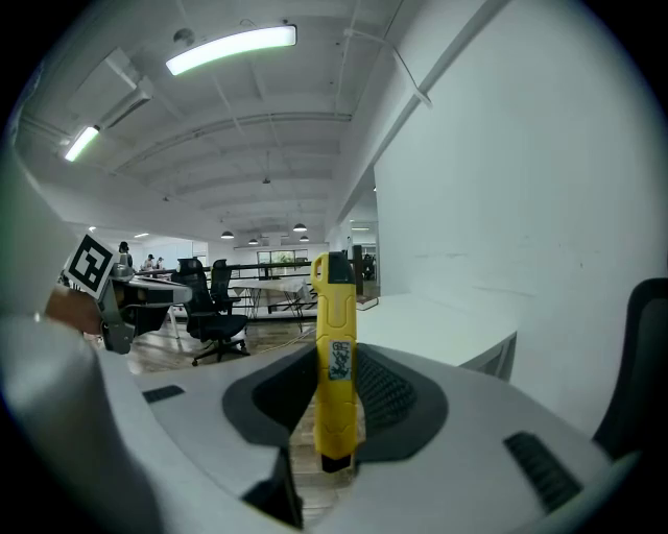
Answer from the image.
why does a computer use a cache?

It keeps frequently used data somewhere fast so it doesn't have to be fetched from slower storage each time.

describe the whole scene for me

A gripper with dark pads is in the foreground of a white-walled office with a wooden-look floor, holding an upright yellow tool. Behind it are white tables and black office chairs, with lights hanging from a white ceiling. A black and white square marker is on the left.

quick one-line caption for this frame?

A wide-angle wrist view of a gripper and an upright yellow tool in a bright office with tables and chairs.

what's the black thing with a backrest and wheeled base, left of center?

an office chair

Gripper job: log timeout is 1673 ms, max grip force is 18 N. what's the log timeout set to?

1673 ms

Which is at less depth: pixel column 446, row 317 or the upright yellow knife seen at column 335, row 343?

upright yellow knife seen at column 335, row 343

